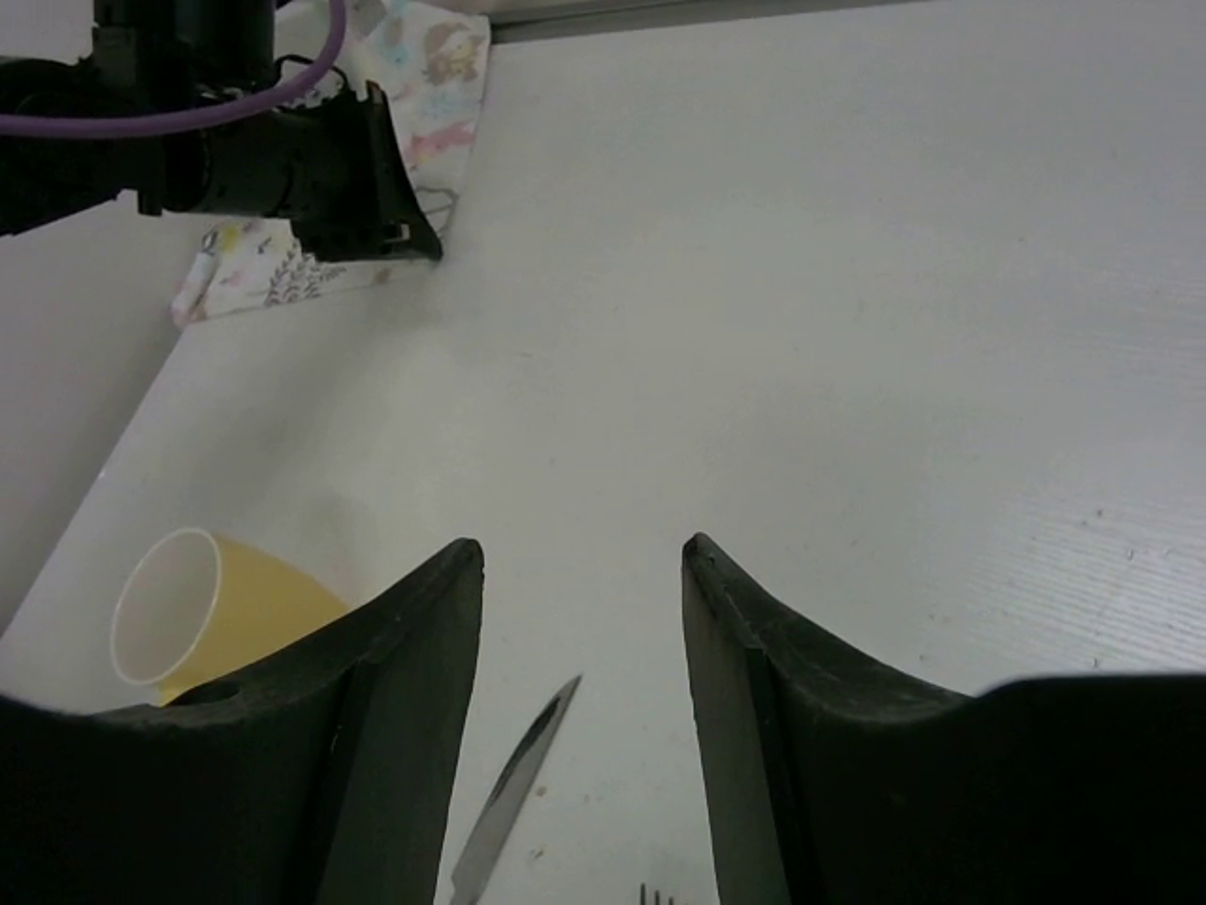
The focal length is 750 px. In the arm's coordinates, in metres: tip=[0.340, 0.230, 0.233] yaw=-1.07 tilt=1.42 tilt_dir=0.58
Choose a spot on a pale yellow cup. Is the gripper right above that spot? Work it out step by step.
Pale yellow cup: at (215, 611)
Spot straight below the gripper: (816, 724)
Error right in the picture ≈ -0.257 m
Error up in the picture ≈ 0.058 m
Picture right, in the arm's axes = (cos(yaw), sin(yaw)) = (cos(-1.07), sin(-1.07)) = (0.480, -0.877)
Picture up, in the arm's axes = (-sin(yaw), cos(yaw)) = (0.877, 0.480)
Move = error right × picture right + error up × picture up = -0.257 × (0.480, -0.877) + 0.058 × (0.877, 0.480) = (-0.072, 0.253) m
Goal = tip + move = (0.340, 0.230) + (-0.072, 0.253) = (0.268, 0.483) m
Length of the move = √((-0.072)² + 0.253²) = 0.263 m
Lined up (within 0.02 m)? 0.263 ≥ 0.02, so no
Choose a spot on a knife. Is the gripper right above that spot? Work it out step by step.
Knife: at (517, 777)
Spot straight below the gripper: (816, 724)
Error right in the picture ≈ -0.146 m
Error up in the picture ≈ -0.011 m
Picture right, in the arm's axes = (cos(yaw), sin(yaw)) = (cos(-1.07), sin(-1.07)) = (0.480, -0.877)
Picture up, in the arm's axes = (-sin(yaw), cos(yaw)) = (0.877, 0.480)
Move = error right × picture right + error up × picture up = -0.146 × (0.480, -0.877) + (-0.011) × (0.877, 0.480) = (-0.080, 0.123) m
Goal = tip + move = (0.340, 0.230) + (-0.080, 0.123) = (0.260, 0.353) m
Length of the move = √((-0.080)² + 0.123²) = 0.147 m
Lined up (within 0.02 m)? 0.147 ≥ 0.02, so no
